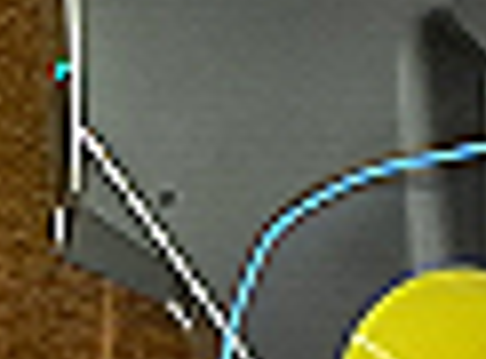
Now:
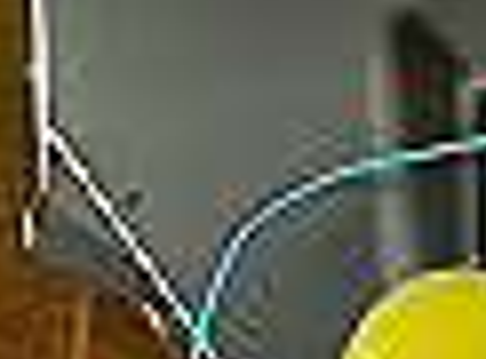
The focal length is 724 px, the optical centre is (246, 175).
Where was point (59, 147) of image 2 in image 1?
moved
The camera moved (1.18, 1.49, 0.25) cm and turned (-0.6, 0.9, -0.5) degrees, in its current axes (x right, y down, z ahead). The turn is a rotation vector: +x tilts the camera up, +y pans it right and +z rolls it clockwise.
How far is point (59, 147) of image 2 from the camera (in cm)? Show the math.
In image 1: it moved, so can't triangulate
Depth by eye ≈ 39.9 cm
